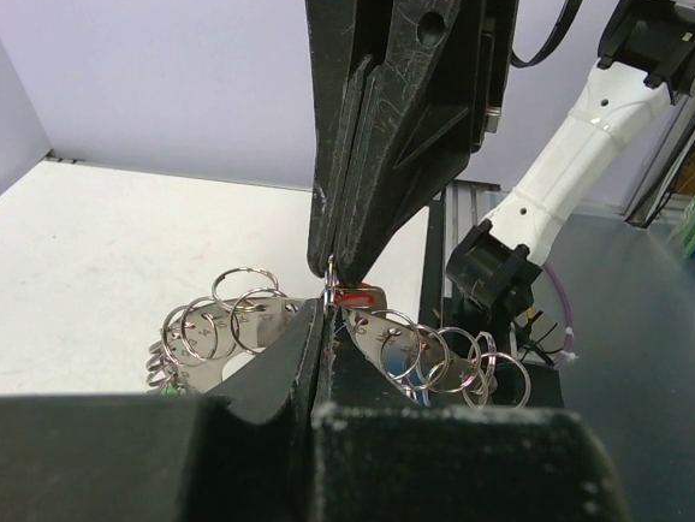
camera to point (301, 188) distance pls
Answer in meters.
0.80 meters.

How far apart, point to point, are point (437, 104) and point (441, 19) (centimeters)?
3 centimeters.

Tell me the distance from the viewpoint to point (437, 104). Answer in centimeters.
16 centimeters.

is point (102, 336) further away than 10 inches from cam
Yep.

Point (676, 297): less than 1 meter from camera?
Yep.

